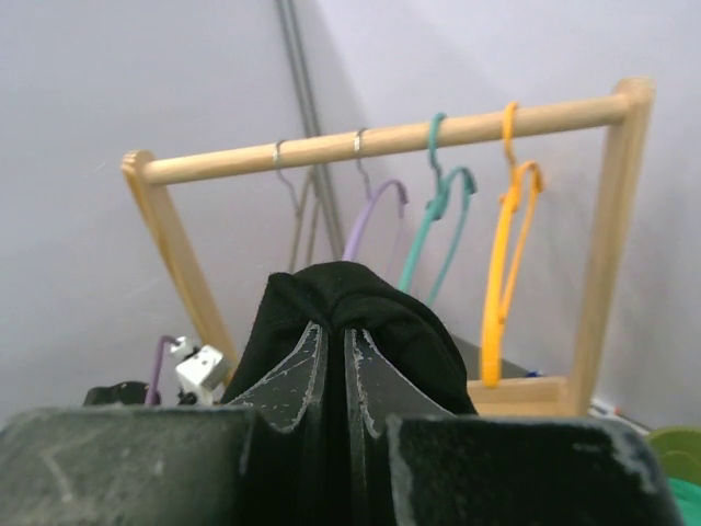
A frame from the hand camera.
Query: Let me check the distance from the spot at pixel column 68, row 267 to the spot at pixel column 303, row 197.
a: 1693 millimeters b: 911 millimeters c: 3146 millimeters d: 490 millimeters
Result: d
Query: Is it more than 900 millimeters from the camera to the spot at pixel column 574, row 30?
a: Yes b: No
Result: b
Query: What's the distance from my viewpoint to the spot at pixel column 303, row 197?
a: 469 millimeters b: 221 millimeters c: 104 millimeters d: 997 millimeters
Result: d
